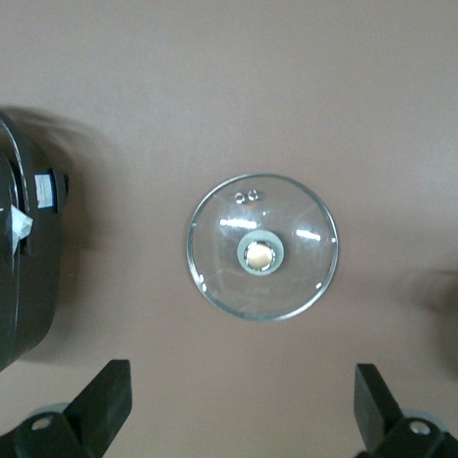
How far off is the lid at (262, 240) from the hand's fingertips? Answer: 405 mm from the fingertips.
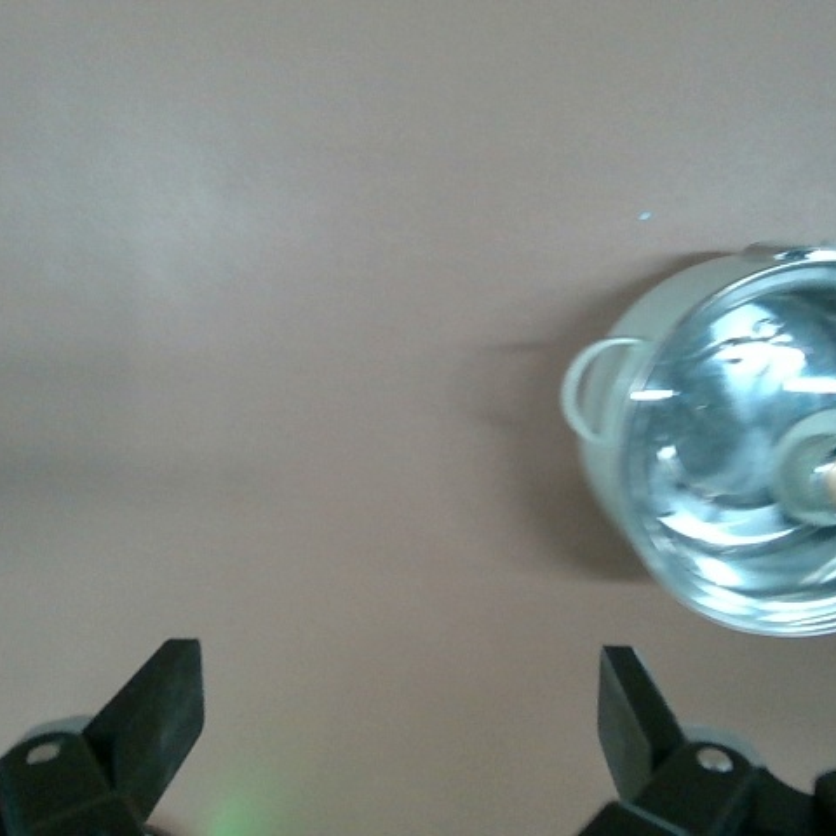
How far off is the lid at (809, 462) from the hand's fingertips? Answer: 295 mm from the fingertips.
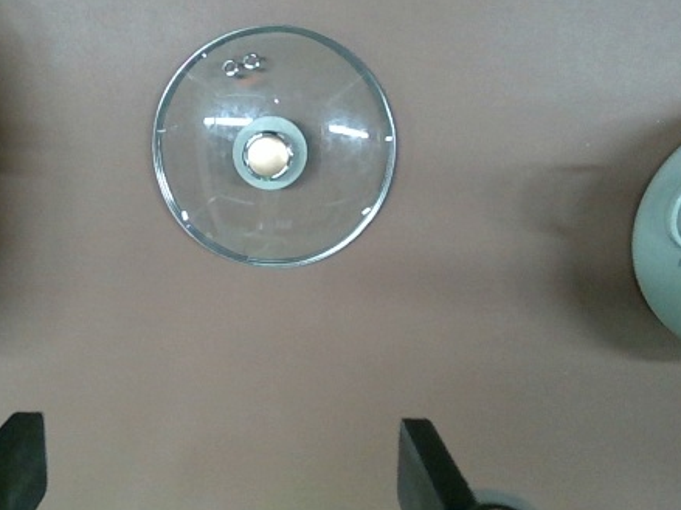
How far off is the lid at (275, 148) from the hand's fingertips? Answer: 403 mm from the fingertips.
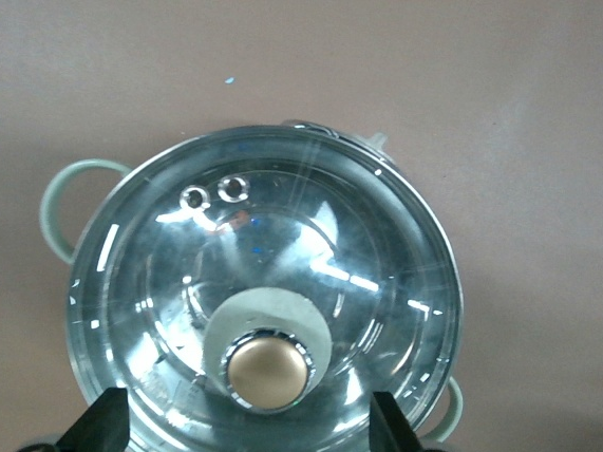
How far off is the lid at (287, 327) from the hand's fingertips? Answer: 50 mm from the fingertips.
